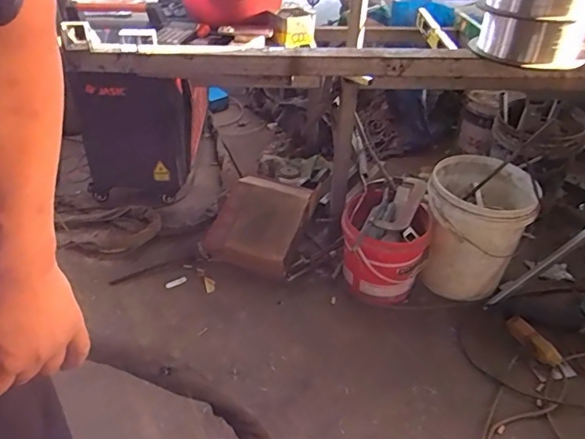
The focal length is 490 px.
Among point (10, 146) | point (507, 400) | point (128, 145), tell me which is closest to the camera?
point (10, 146)

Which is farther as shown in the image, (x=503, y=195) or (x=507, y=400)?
(x=503, y=195)

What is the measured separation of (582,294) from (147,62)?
4.555 feet

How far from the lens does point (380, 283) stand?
4.495ft

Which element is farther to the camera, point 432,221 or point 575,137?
point 575,137

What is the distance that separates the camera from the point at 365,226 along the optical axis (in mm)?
1370

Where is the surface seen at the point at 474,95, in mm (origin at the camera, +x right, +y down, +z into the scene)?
(707, -483, 1910)

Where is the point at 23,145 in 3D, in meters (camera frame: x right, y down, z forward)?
(-0.208, -0.057, 0.371)

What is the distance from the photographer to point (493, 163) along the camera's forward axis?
4.735 ft

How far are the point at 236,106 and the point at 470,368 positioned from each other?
5.575 feet

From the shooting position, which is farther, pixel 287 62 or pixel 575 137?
pixel 575 137

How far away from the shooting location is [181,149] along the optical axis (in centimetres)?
178.3

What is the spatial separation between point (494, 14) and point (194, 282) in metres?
1.088

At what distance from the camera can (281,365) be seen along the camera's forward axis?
129.7 cm

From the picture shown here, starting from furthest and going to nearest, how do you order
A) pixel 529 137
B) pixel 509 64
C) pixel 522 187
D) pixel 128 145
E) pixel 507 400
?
1. pixel 128 145
2. pixel 529 137
3. pixel 522 187
4. pixel 507 400
5. pixel 509 64

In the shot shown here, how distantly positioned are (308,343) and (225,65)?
0.766 m

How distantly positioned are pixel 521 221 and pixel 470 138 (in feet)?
2.559

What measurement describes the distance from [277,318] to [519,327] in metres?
0.675

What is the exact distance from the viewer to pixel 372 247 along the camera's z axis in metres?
1.351

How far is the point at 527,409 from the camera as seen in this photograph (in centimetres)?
120.8

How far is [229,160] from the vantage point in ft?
6.645

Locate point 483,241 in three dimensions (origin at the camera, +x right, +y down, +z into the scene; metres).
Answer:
(0.512, 0.059, 1.318)

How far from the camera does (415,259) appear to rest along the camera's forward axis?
1.376 meters
